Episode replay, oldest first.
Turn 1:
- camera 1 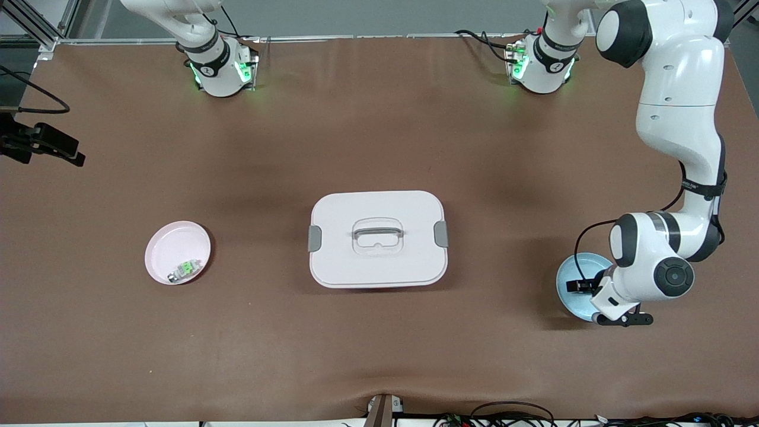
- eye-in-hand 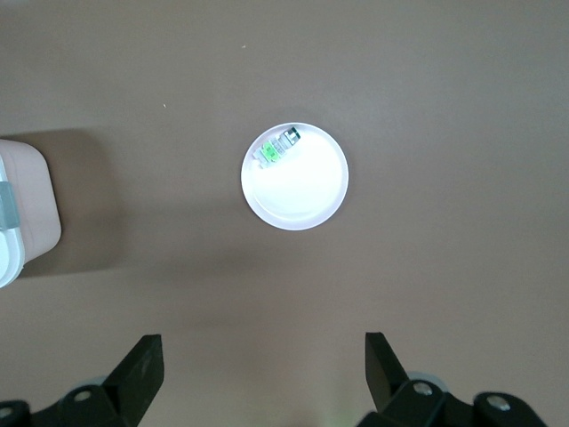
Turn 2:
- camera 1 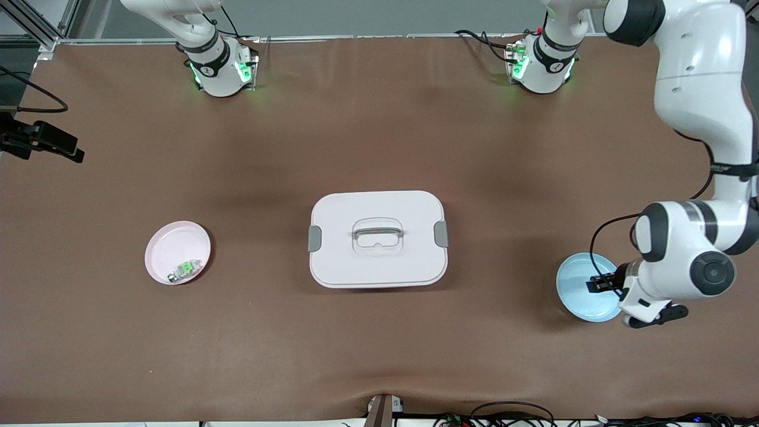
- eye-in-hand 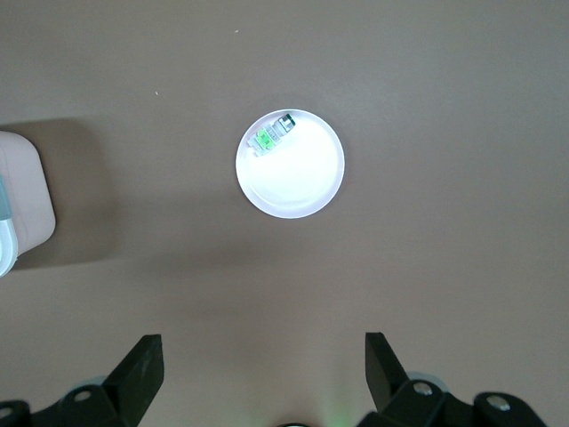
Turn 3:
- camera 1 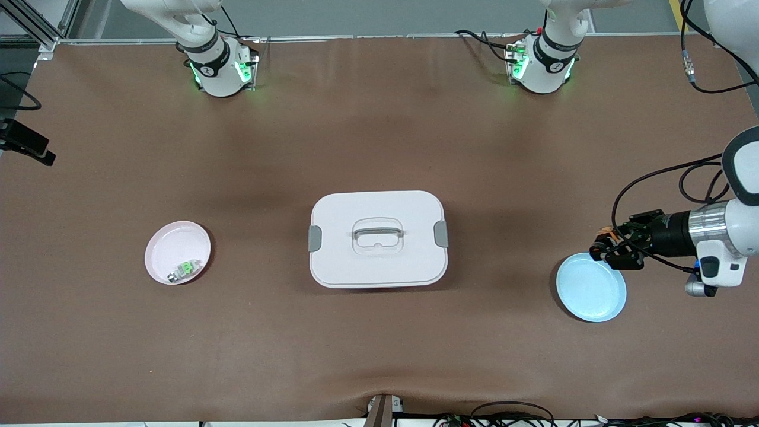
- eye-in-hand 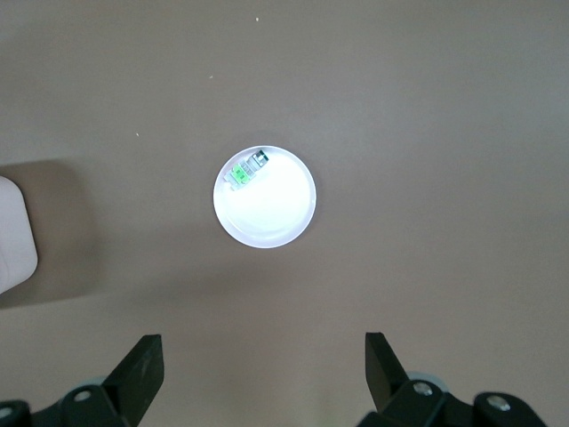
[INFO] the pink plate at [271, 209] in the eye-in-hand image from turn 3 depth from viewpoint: 0.638 meters
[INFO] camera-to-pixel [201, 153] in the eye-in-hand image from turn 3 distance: 0.625 meters
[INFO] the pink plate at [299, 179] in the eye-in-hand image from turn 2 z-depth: 0.605 meters
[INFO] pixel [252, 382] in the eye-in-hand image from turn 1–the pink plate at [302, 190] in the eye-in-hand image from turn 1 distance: 0.393 meters
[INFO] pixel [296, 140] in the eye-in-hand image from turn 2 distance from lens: 0.592 meters
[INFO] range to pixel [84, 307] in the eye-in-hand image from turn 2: 0.656 meters
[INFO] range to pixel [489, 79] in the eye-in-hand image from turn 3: 0.628 meters
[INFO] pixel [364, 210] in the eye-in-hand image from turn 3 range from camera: 0.648 meters
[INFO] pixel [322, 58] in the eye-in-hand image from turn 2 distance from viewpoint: 0.568 meters
